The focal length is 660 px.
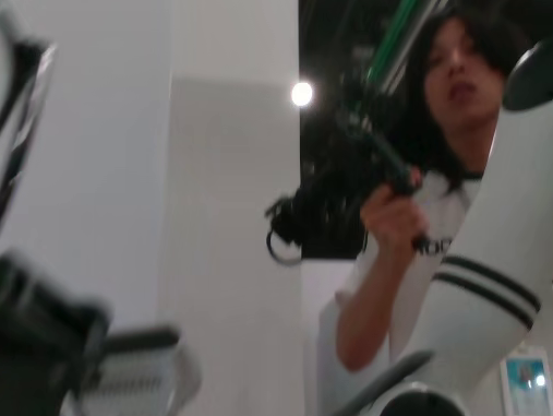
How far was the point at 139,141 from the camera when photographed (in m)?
0.85

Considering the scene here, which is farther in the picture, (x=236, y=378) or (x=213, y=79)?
(x=213, y=79)

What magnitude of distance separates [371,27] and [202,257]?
317.1cm

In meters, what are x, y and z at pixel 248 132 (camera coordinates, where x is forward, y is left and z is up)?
(1.930, 0.083, 0.220)

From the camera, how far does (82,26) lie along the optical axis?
896 millimetres

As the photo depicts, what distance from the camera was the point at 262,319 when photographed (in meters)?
1.66

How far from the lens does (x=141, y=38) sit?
0.92 m

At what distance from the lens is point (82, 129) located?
2.752 ft

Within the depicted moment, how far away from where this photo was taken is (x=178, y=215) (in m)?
1.79

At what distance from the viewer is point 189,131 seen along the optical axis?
191.5 cm

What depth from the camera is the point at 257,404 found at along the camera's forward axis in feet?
5.06

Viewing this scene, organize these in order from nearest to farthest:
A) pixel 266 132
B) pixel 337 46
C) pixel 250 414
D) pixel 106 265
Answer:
1. pixel 106 265
2. pixel 250 414
3. pixel 266 132
4. pixel 337 46

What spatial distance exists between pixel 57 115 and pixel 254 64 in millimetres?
1259

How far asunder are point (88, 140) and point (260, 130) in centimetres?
112.7

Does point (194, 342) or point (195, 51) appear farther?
point (195, 51)

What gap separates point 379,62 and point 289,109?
7.851 ft

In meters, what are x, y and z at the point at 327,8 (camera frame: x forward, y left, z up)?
(4.379, -0.340, 1.325)
